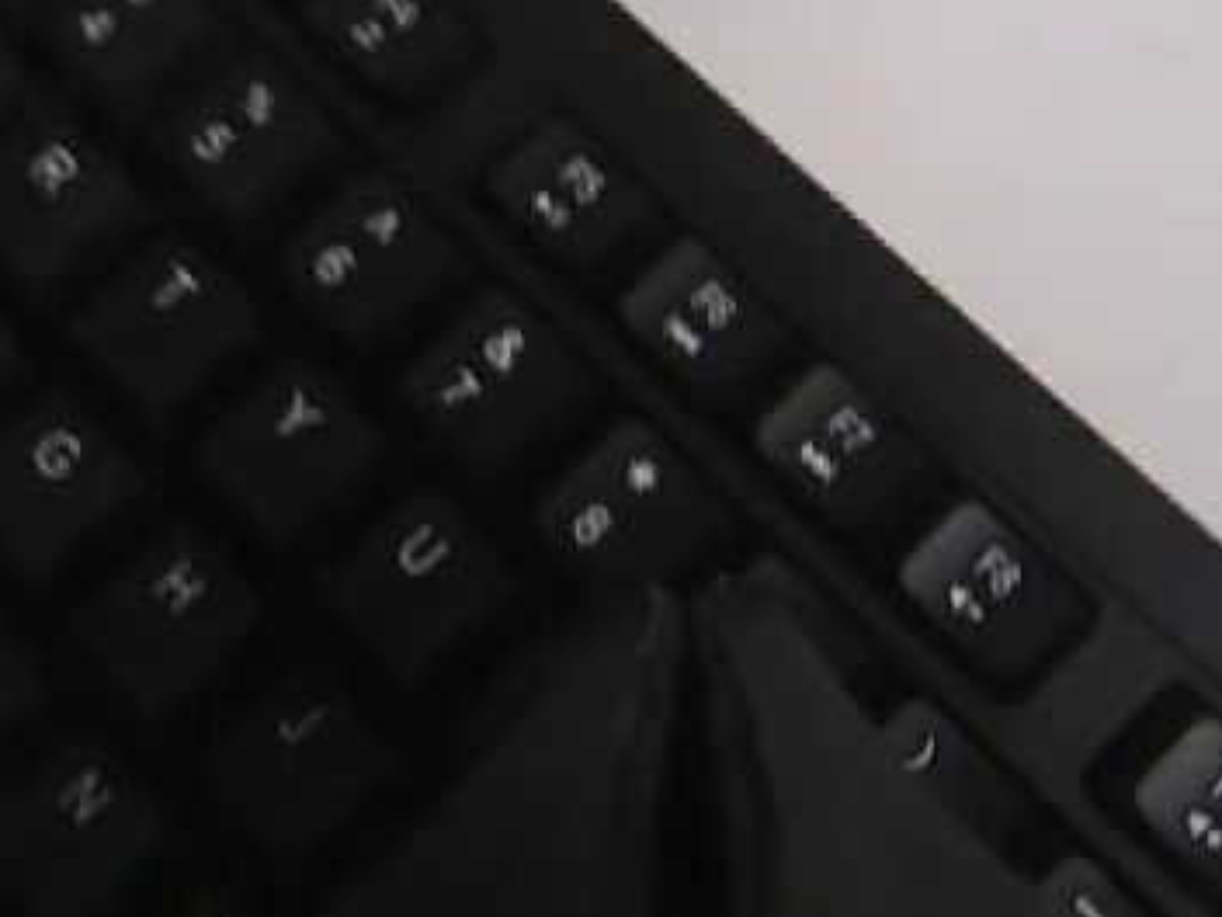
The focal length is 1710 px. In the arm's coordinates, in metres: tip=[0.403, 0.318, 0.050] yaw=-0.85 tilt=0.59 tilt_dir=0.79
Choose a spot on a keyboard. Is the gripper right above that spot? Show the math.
Keyboard: pixel (157, 290)
Where the gripper would land: (686, 779)
Error right in the image ≈ -0.053 m
Error up in the image ≈ 0.047 m
Image right, in the arm's axes = (cos(yaw), sin(yaw)) = (cos(-0.85), sin(-0.85)) = (0.660, -0.751)
Image up, in the arm's axes = (-sin(yaw), cos(yaw)) = (0.751, 0.660)
Move = error right · image right + error up · image up = -0.053 · (0.660, -0.751) + 0.047 · (0.751, 0.660) = (0.000, 0.071) m
New position = tip + move = (0.403, 0.318) + (0.000, 0.071) = (0.403, 0.389) m
Length of the move = √(0.000² + 0.071²) = 0.071 m
Lined up (within 0.02 m)? 0.071 ≥ 0.02, so no
